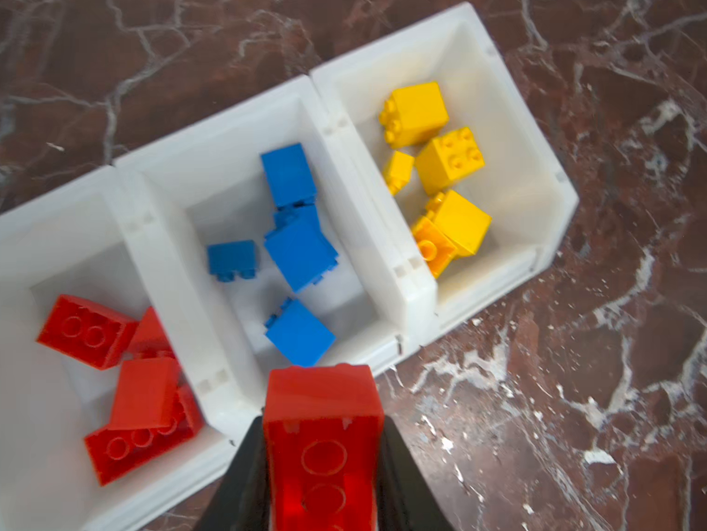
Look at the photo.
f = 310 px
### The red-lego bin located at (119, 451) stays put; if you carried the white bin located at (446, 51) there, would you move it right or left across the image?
Left.

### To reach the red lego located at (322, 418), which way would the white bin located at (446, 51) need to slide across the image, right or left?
Left.

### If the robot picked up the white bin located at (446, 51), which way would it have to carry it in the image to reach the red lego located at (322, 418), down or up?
Down.

